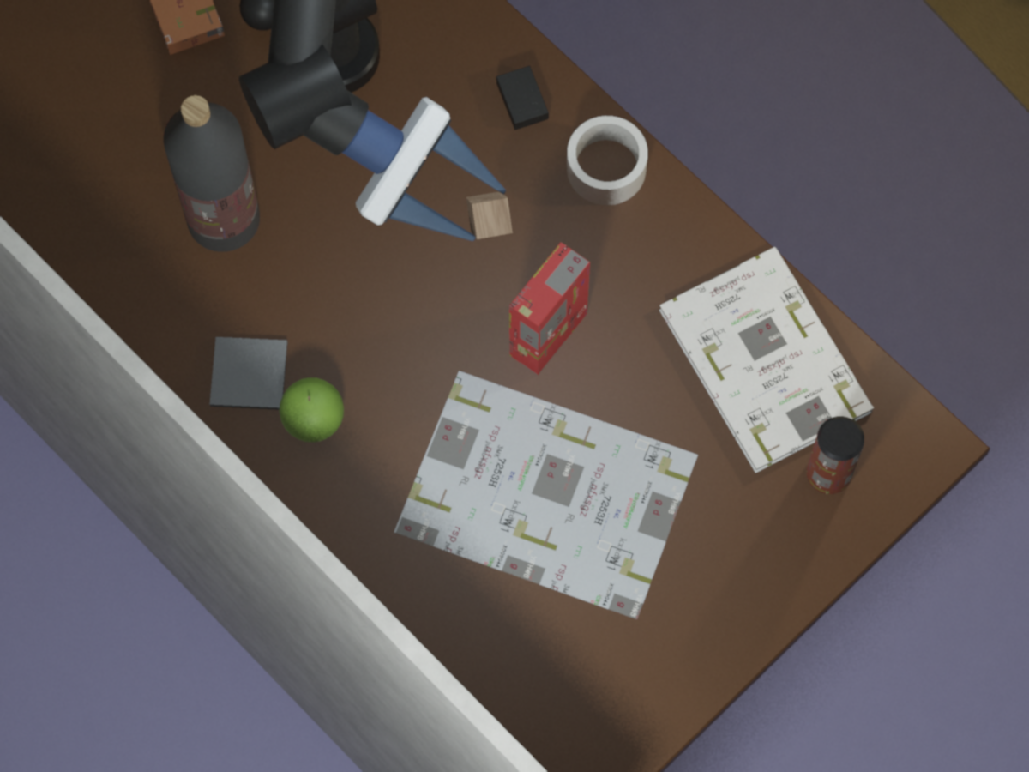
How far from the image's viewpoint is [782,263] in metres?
3.355

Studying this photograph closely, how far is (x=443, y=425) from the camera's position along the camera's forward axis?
130.18 inches

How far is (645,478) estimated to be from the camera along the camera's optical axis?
3284mm

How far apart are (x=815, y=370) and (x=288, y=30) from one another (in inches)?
31.03

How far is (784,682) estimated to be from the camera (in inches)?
164.12

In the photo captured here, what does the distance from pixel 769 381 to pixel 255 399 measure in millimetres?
601

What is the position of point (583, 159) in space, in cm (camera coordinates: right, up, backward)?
(8.3, 27.2, -341.7)

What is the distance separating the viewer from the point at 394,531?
326.4cm

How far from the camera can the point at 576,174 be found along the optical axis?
335.9 centimetres

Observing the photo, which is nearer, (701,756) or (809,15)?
(701,756)

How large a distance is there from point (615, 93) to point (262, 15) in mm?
1151

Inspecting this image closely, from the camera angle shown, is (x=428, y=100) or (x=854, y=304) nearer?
(x=428, y=100)

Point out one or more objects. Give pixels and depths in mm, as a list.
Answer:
- bottle (212, 175): 3168 mm
- tile (248, 373): 3320 mm

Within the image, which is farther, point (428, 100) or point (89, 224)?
point (89, 224)

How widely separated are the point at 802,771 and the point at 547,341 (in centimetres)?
112.7

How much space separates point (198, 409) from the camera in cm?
331.4

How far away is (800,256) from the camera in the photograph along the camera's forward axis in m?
4.390

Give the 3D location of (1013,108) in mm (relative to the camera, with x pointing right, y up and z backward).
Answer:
(787, 438, -4472)
